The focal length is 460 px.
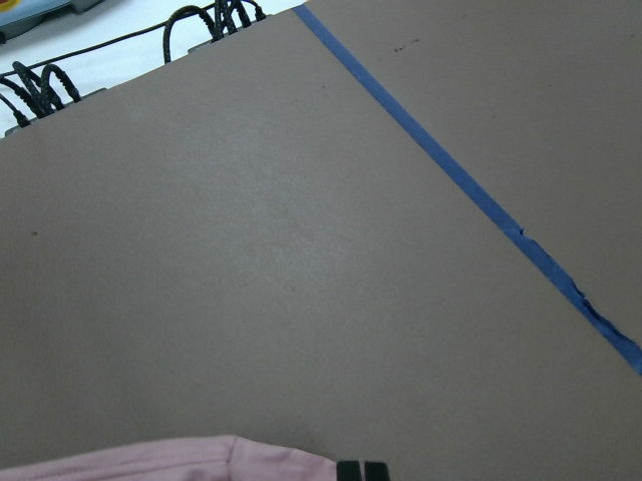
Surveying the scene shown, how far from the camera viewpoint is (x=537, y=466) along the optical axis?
0.193 m

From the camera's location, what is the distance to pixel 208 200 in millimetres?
260

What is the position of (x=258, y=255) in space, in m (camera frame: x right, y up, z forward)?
(-0.034, -0.008, 0.243)

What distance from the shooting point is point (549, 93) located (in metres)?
0.292

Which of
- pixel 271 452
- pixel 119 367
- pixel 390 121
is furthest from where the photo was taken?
pixel 390 121

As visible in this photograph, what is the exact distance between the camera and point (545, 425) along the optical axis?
0.201 meters

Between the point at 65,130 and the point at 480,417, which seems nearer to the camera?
the point at 480,417

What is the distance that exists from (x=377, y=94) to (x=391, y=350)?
0.537ft

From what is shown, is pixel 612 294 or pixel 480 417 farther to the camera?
pixel 612 294

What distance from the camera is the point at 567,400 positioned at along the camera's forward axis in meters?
0.205

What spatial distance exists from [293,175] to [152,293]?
0.326 feet

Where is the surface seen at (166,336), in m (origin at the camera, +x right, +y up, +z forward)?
(-0.075, -0.047, 0.223)

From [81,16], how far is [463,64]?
38.6cm

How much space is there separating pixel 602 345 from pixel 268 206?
0.588 feet

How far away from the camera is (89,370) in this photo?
21.6 cm

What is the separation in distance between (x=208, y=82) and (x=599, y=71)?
0.836ft

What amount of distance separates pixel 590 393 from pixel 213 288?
18.3 centimetres

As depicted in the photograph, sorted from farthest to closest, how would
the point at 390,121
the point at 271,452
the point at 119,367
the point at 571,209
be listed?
the point at 390,121 → the point at 571,209 → the point at 119,367 → the point at 271,452

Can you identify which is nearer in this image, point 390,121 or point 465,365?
point 465,365

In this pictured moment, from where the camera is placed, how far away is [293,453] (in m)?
0.195

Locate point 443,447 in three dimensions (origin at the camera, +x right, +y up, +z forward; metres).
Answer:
(0.052, -0.089, 0.197)

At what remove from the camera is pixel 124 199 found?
10.28 inches

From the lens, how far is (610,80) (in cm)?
29.7
